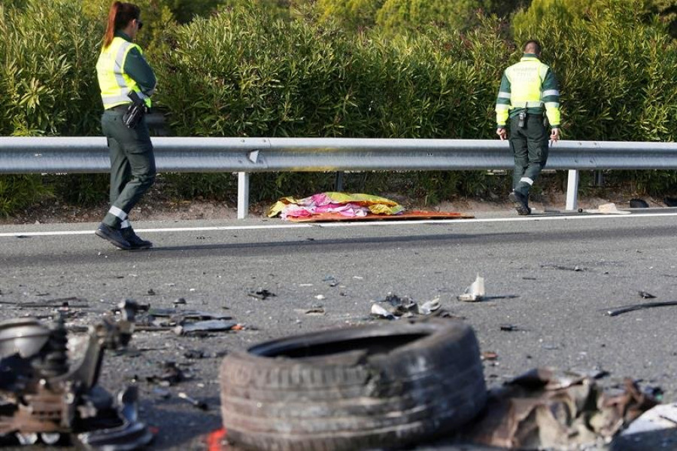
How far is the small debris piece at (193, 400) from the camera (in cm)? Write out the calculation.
Edge pixels: (177, 394), (208, 408)
Actual size ≈ 12.5 cm
Size in pixels = sqrt((208 - 177)^2 + (408 - 394)^2) = 34 px
Focal length ≈ 1060 px
Distance = focal length * actual size / size in pixels = 1060 * 12.5 / 34 = 389.7 cm
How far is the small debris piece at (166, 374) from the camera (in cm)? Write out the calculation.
Edge pixels: (145, 377), (186, 377)
Actual size ≈ 16.4 cm
Size in pixels = 186 - 145 = 41 px
Distance = focal length * actual size / size in pixels = 1060 * 16.4 / 41 = 424.0 cm
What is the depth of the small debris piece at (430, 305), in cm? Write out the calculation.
Edge pixels: (418, 312), (440, 301)
Actual size ≈ 13.5 cm
Size in pixels = sqrt((440 - 418)^2 + (312 - 301)^2) = 25 px
Distance = focal length * actual size / size in pixels = 1060 * 13.5 / 25 = 572.4 cm
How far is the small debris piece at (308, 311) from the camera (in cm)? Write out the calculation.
Edge pixels: (295, 310), (325, 310)
Actual size ≈ 16.3 cm
Size in pixels = 325 - 295 = 30 px
Distance = focal length * actual size / size in pixels = 1060 * 16.3 / 30 = 575.9 cm
